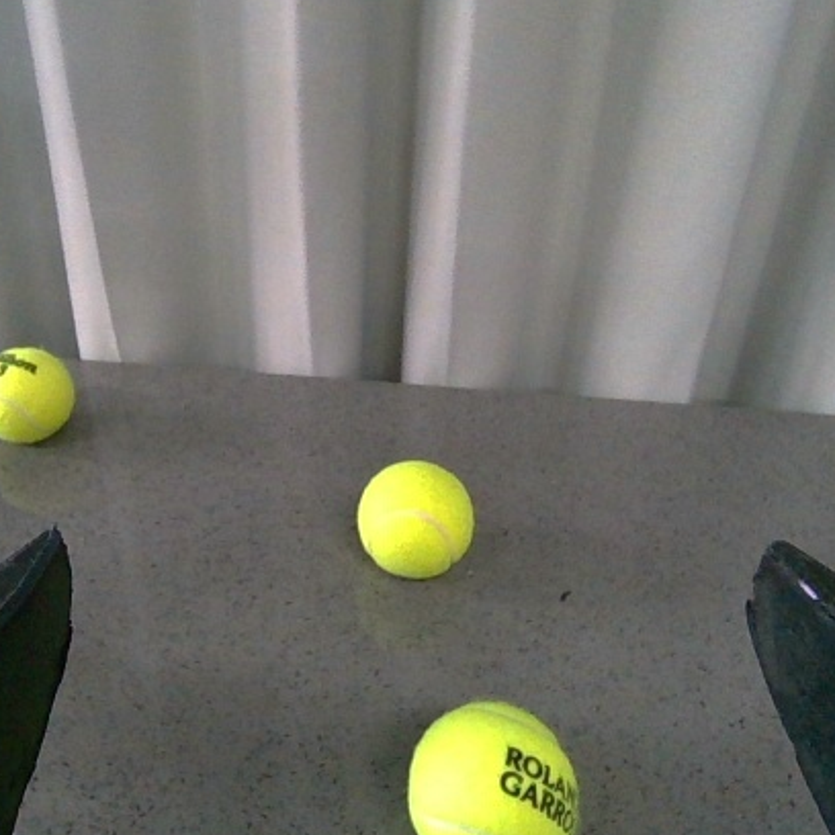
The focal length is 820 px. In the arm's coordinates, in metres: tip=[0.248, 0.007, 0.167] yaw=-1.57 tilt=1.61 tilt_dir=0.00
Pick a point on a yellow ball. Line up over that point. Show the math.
Yellow ball: at (490, 786)
Spot straight below the gripper: below the picture
Error right in the picture ≈ 0.045 m
Error up in the picture ≈ 0.118 m
Picture right, in the arm's axes = (cos(yaw), sin(yaw)) = (cos(-1.57), sin(-1.57)) = (0.001, -1.000)
Picture up, in the arm's axes = (-sin(yaw), cos(yaw)) = (1.000, 0.001)
Move = error right × picture right + error up × picture up = 0.045 × (0.001, -1.000) + 0.118 × (1.000, 0.001) = (0.118, -0.045) m
Goal = tip + move = (0.248, 0.007) + (0.118, -0.045) = (0.366, -0.038) m
Distance to move = √(0.118² + (-0.045)²) = 0.126 m
Already lined up (within 0.02 m)? 0.126 ≥ 0.02, so no
